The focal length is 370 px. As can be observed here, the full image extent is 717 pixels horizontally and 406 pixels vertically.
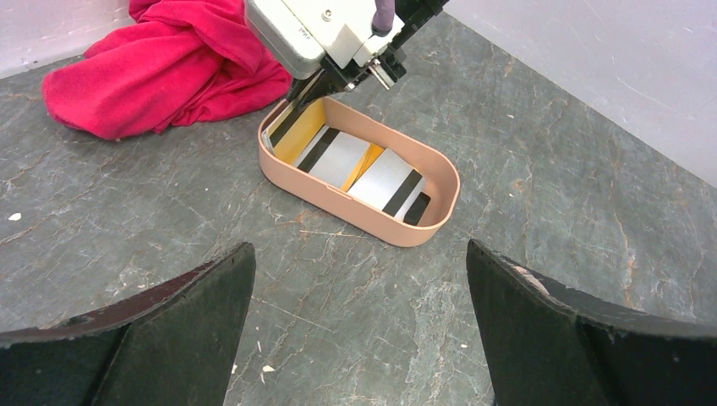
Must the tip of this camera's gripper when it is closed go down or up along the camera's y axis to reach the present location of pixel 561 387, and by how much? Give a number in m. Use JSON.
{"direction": "down", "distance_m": 0.021}

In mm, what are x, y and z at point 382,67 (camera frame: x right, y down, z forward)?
(11, -83, 221)

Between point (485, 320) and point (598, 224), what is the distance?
38.0 cm

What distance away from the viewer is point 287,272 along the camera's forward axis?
0.998 ft

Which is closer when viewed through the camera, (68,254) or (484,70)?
(68,254)

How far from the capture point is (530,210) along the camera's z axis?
412mm

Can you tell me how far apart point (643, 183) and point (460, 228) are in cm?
31.0

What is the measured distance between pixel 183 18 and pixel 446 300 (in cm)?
33.8

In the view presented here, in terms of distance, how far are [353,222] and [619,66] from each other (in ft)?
1.630

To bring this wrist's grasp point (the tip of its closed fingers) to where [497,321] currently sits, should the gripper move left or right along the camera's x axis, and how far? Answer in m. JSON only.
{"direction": "right", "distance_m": 0.043}

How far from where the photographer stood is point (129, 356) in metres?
0.069

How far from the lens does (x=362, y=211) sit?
0.313 m

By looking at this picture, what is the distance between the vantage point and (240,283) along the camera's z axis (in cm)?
13.0

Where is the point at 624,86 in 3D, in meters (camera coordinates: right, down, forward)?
(0.396, -0.179, 0.551)

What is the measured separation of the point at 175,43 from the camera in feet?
1.050

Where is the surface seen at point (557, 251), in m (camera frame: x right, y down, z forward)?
(0.206, 0.050, 0.387)

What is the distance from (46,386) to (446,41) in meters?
0.618

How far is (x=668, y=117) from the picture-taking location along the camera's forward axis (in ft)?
1.771

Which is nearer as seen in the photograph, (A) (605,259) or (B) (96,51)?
(B) (96,51)

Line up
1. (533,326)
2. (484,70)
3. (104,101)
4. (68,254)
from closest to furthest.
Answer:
(533,326) → (68,254) → (104,101) → (484,70)

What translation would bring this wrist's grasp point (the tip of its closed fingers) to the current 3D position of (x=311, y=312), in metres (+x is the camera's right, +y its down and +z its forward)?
(-0.040, 0.068, 0.142)

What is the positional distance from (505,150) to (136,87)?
15.81 inches

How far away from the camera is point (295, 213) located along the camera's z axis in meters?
0.337

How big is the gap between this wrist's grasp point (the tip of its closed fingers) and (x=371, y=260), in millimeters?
182

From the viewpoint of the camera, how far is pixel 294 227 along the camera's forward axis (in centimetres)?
32.8

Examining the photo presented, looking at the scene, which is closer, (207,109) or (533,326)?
(533,326)

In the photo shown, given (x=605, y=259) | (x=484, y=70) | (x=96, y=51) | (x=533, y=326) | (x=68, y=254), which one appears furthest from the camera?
(x=484, y=70)
